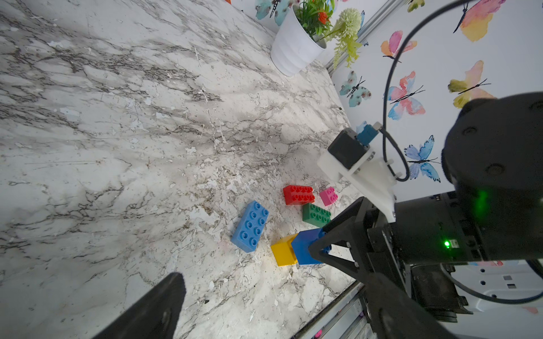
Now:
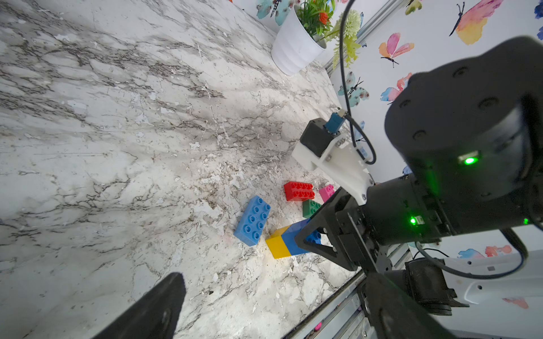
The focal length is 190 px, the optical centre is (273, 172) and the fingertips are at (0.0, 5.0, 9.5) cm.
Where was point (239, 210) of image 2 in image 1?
[236, 216]
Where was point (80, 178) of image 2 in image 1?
[72, 187]
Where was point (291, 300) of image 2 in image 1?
[290, 307]
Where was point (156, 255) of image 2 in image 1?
[150, 264]
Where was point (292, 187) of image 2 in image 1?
[292, 190]
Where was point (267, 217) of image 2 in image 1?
[265, 222]
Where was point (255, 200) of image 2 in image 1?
[253, 205]
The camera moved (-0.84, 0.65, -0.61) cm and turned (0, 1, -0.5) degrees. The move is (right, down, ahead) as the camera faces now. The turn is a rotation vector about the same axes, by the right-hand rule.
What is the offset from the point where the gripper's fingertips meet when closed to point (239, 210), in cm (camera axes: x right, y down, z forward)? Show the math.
In image 1: (236, 216)
Lens distortion: small
Without the rotation = (236, 216) rotated by (0, -1, 0.5) degrees = (232, 216)
Disparity in x = 232 - 239 = -7 px, too small to triangulate
Depth by eye ≈ 29.1 cm
Right of the camera ≈ -5.3 cm
Down from the camera ≈ 5.4 cm
Offset = (right, down, depth) - fingertips = (-5.3, 5.4, 29.1) - (0.0, 5.0, 9.5) = (-5.3, 0.4, 19.6) cm
Between the fingers? no
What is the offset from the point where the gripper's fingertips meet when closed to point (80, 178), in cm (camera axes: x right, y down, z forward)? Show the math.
In image 1: (72, 187)
Lens distortion: small
Without the rotation = (72, 187) rotated by (0, -1, 0.5) degrees = (65, 185)
Disparity in x = 65 - 80 = -15 px
Pixels from centre = 65 - 273 = -208 px
Depth = (focal length · move right - pixels from centre · move ahead) / disparity = (190 · (-0.84) - (-208) · (-0.61)) / (-15) = (-159.6 - 126.88) / (-15) = -286.48 / (-15) = 19.1 cm
Right of the camera = (x - centre x) · depth / focal length = (80 - 273) · 19.1 / 190 = -19.4 cm
Down from the camera = (y - centre y) · depth / focal length = (178 - 172) · 19.1 / 190 = 0.6 cm
Offset = (right, down, depth) - fingertips = (-19.4, 0.6, 19.1) - (0.0, 5.0, 9.5) = (-19.4, -4.4, 9.6) cm
Between the fingers? no
